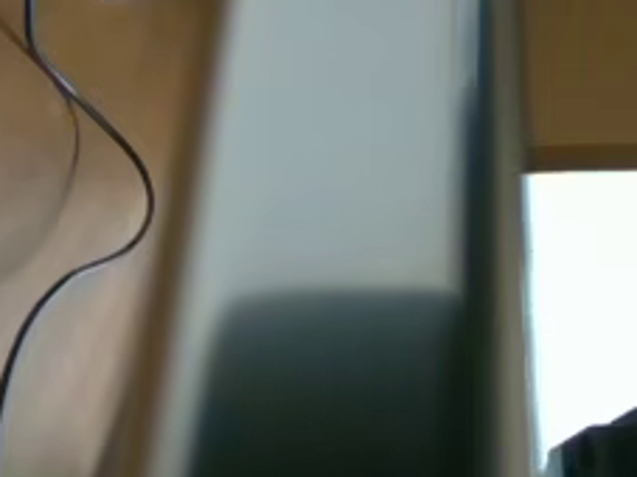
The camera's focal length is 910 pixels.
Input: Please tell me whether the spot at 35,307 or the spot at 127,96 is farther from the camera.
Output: That would be the spot at 127,96.
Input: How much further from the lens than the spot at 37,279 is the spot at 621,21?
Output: 34.7cm behind.
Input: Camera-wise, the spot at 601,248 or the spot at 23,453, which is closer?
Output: The spot at 23,453.
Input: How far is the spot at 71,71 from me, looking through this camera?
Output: About 53.6cm from the camera.
